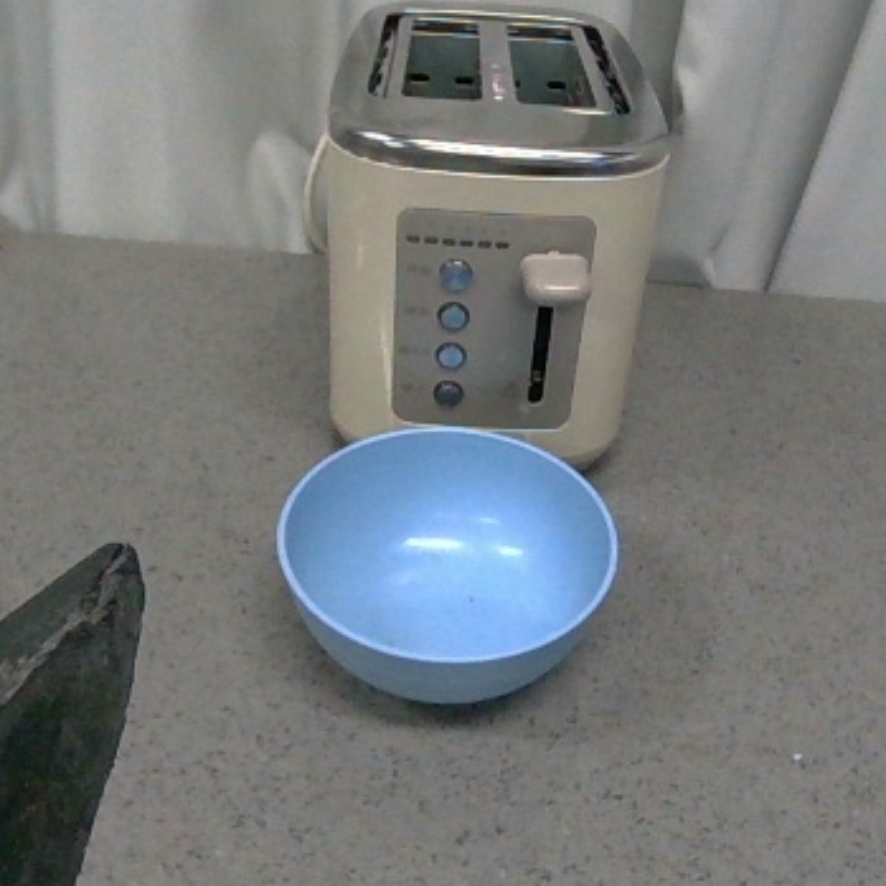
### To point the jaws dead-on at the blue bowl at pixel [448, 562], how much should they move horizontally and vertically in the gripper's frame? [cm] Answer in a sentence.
It's 1.5 centimeters to the left and 23.0 centimeters down.

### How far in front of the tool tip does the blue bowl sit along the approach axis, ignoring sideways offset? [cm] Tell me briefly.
28.3 centimeters forward.

